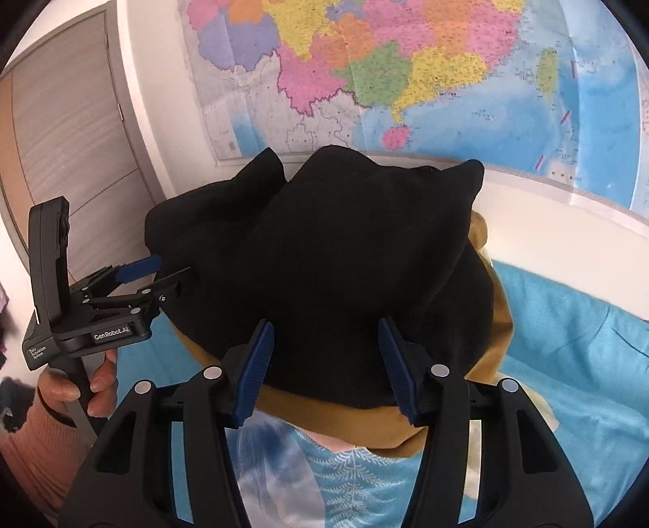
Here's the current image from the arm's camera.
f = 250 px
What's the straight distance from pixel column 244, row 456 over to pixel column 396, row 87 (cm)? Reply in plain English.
It comes to 35.9 centimeters.
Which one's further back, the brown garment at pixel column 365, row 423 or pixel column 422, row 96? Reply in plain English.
pixel column 422, row 96
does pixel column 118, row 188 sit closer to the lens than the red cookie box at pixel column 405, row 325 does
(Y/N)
I can't find the red cookie box in this picture.
